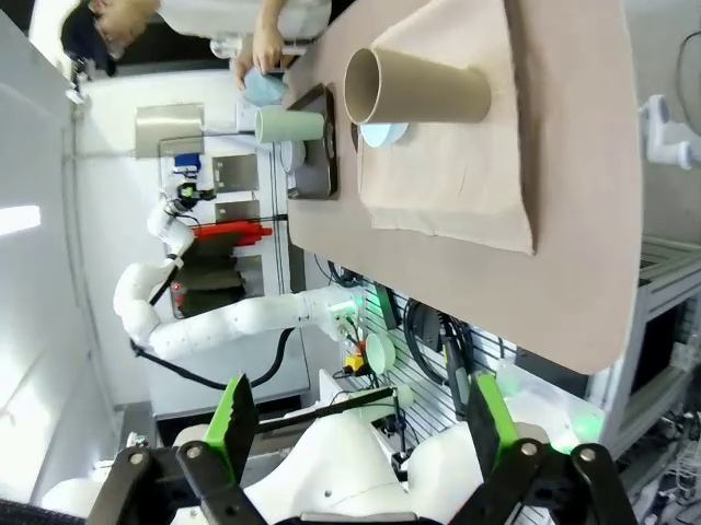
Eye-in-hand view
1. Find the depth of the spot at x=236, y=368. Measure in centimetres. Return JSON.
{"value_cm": 458.0}
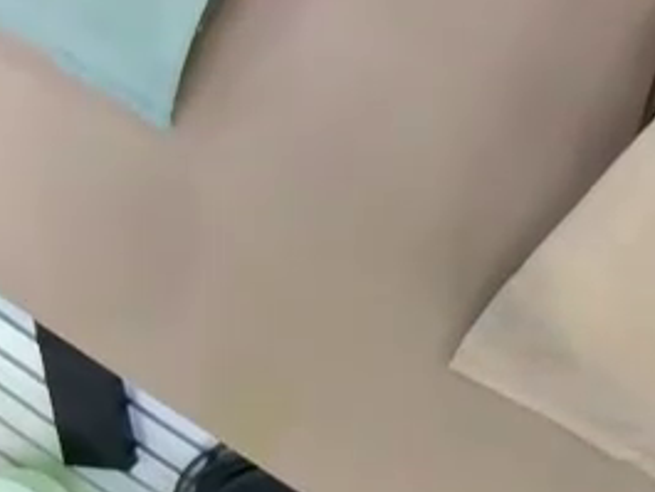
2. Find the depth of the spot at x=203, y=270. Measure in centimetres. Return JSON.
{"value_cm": 42.5}
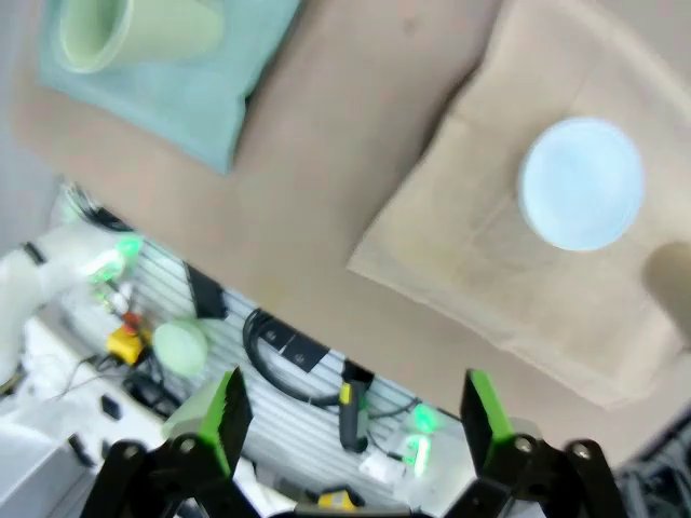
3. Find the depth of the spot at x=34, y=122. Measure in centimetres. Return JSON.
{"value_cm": 44.2}
